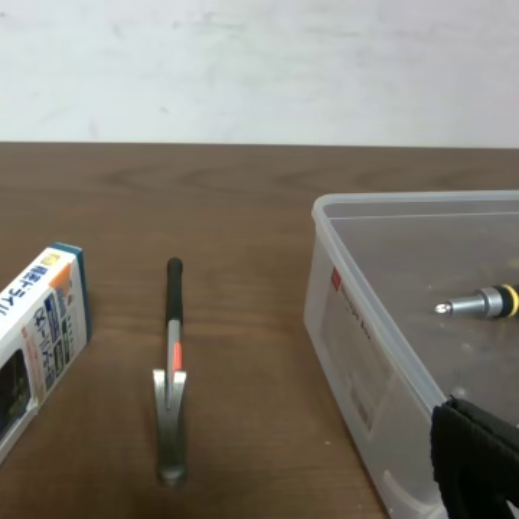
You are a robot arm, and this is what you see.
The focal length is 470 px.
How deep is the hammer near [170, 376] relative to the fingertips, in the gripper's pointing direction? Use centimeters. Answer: Moving straight along its axis, the tool tip reaches the level of the hammer near [170, 376] after 12 cm.
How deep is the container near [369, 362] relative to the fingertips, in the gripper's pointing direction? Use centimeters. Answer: Moving straight along its axis, the tool tip reaches the level of the container near [369, 362] after 12 cm.
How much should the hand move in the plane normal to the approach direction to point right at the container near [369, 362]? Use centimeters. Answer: Aligning the claw with the container near [369, 362] in the gripper frame takes 9 cm to the right and 8 cm down.
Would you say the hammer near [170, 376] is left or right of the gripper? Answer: The side of the gripper that the hammer near [170, 376] is on is the left.
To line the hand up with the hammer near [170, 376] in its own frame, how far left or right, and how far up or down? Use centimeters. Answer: In the end effector's frame, pointing the fingers straight at the hammer near [170, 376] calls for a shift of 1 cm to the left and 8 cm down.
